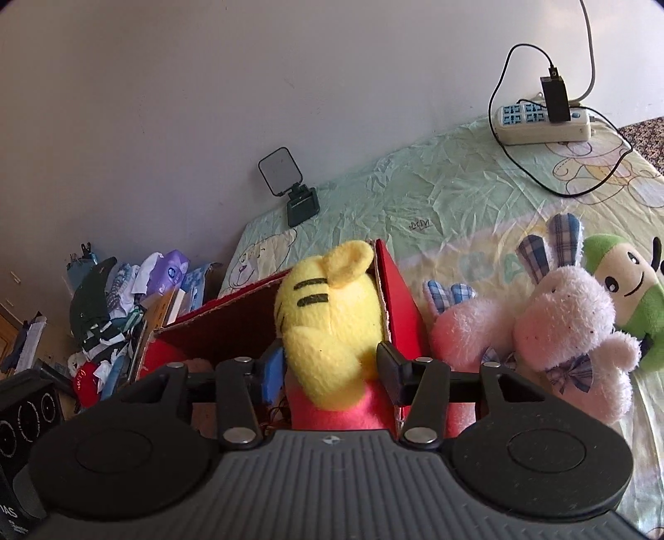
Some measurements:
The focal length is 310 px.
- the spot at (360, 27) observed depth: 41.3 cm.
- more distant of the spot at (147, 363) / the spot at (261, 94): The spot at (261, 94).
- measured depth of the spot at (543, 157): 36.4 cm.
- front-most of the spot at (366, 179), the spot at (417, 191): The spot at (417, 191).
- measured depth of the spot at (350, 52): 44.9 cm.
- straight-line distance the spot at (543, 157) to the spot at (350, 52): 36.7 cm.
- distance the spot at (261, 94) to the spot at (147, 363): 49.4 cm.
